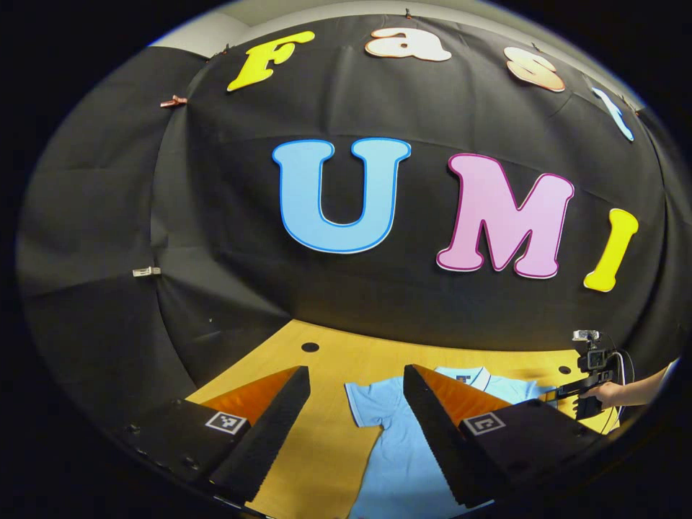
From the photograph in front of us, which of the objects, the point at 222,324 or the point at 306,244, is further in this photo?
the point at 222,324

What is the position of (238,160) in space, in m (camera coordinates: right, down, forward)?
(-0.314, -0.321, 0.560)

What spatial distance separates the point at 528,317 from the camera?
0.510 meters

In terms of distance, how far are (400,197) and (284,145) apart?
0.327 m

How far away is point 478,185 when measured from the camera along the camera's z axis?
1.415ft

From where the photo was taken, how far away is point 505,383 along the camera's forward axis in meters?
0.430

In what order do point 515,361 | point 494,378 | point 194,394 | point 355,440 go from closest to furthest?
point 355,440, point 194,394, point 494,378, point 515,361

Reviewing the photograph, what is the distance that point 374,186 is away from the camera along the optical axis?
495 millimetres

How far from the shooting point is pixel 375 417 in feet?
1.242

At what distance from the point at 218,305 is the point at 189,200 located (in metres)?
0.416

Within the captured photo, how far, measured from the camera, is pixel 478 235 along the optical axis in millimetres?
471

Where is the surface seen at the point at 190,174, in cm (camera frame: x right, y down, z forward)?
(-52.9, -32.6, 60.2)

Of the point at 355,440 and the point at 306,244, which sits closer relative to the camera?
the point at 355,440

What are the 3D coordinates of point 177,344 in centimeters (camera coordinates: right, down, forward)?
(-62.0, 34.1, 62.2)

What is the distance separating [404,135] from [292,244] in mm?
425

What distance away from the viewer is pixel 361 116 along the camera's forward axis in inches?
17.73

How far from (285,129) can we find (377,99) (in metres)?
0.245

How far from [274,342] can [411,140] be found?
73.1cm

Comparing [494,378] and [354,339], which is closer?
[494,378]

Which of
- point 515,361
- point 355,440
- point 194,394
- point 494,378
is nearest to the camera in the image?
point 355,440

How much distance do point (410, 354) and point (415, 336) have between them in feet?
0.221

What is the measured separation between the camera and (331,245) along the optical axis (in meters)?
0.578

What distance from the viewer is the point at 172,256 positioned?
0.624m
